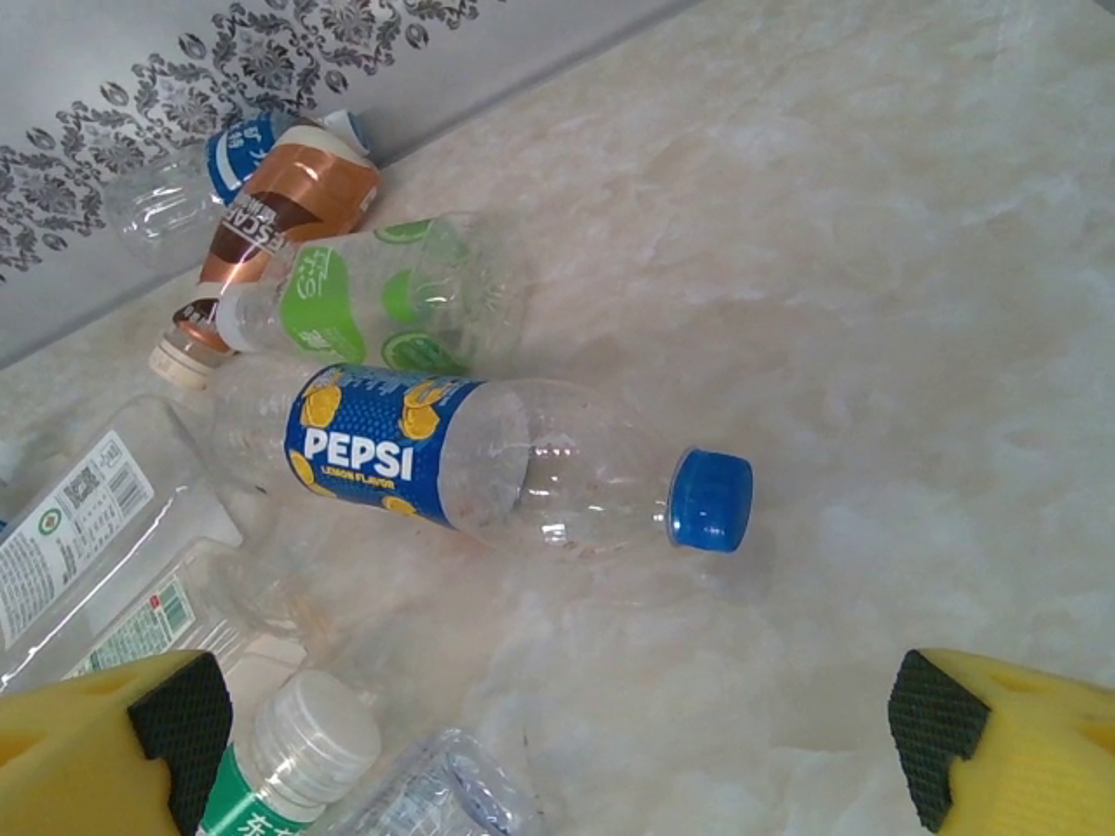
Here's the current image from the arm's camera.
The width of the blue-labelled bottle @ (513, 462) is 5.4 centimetres.
Seen from the camera, the blue label @ (366, 427) lies at a depth of 24.7 centimetres.
Judging by eye, the blue-labelled bottle @ (513, 462) is 22.6 centimetres from the camera.
The camera sees the white-labelled bottle @ (420, 295) at a depth of 27.9 centimetres.
